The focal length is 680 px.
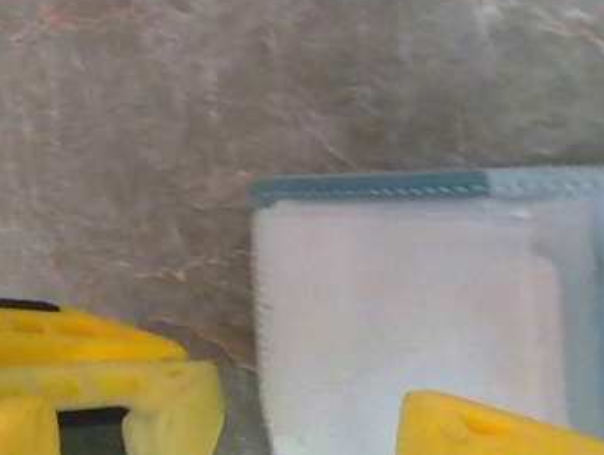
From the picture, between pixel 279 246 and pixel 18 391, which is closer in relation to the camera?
pixel 18 391

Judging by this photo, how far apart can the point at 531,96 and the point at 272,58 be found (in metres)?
0.060

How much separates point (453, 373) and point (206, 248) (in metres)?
0.076

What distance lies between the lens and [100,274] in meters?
0.218

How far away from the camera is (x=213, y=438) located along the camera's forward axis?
15.0cm

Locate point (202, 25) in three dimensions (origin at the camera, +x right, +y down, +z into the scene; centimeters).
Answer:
(-2.5, -5.1, 16.7)

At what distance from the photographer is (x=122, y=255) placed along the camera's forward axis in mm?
208

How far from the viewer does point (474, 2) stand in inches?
4.81

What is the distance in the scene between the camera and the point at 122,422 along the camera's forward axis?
4.64 inches

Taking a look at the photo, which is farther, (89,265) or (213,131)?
(89,265)

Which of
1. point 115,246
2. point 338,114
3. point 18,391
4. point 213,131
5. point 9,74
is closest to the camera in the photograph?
point 18,391

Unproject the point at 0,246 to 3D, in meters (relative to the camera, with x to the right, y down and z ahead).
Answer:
(-0.121, 0.008, 0.263)

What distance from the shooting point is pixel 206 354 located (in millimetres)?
189

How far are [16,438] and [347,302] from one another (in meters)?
0.081

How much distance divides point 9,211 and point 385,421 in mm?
174

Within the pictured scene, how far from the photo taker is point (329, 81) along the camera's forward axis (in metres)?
0.145

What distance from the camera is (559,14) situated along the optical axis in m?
0.114

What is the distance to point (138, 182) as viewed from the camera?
196 mm

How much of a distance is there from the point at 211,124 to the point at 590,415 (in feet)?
0.341

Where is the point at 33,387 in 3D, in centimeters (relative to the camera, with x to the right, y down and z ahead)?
(-5.1, 3.0, 12.6)

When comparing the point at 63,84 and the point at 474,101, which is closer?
the point at 474,101

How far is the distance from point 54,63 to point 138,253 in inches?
2.79

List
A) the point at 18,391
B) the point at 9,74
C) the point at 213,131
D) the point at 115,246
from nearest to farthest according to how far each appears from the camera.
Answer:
the point at 18,391 → the point at 213,131 → the point at 115,246 → the point at 9,74
